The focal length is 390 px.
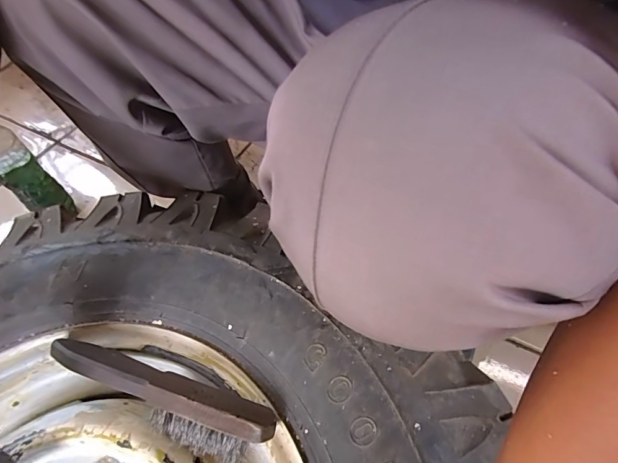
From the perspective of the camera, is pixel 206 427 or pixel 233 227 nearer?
pixel 206 427

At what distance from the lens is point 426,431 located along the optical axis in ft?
0.938

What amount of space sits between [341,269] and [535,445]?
122 mm

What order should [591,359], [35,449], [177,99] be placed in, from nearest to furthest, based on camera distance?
[591,359]
[177,99]
[35,449]

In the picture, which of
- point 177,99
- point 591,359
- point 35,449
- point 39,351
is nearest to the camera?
point 591,359

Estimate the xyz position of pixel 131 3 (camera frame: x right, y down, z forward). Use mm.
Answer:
(-122, -156, 271)

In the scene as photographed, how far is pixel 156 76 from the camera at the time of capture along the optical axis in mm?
293

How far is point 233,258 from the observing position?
391mm

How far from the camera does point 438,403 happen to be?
0.302m

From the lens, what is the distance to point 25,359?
0.390 metres

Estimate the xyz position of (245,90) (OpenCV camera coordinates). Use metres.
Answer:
(-0.053, -0.119, 0.328)

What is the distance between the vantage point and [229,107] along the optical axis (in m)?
0.329

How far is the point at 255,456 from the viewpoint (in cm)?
35.2

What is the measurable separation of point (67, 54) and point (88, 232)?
0.698ft

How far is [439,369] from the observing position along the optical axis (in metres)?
0.330

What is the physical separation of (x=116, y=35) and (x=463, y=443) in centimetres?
38.6

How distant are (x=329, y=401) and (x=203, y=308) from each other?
5.96 inches

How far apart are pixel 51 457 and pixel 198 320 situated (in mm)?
169

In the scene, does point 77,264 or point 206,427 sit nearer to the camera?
point 206,427

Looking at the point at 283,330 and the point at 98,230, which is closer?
the point at 283,330

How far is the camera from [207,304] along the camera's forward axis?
0.378 metres

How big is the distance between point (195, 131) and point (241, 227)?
12.6cm

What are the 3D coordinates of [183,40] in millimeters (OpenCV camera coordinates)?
(-93, -143, 294)
